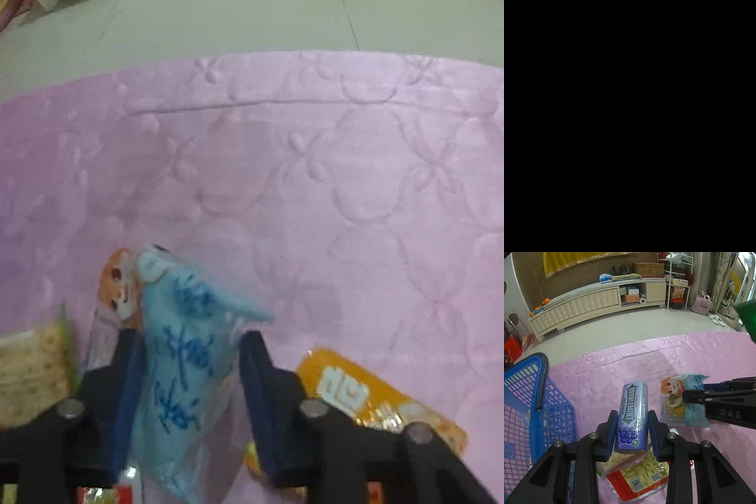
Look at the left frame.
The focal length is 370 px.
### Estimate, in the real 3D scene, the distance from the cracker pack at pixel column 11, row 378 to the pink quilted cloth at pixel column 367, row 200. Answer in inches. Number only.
8.2

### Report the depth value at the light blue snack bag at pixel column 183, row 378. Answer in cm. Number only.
10.7

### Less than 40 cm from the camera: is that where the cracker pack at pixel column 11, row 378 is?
Yes

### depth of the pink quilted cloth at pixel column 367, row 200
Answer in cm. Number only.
17.4

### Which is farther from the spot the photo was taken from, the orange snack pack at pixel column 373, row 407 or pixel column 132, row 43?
pixel column 132, row 43

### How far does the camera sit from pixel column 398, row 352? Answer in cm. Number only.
14.9

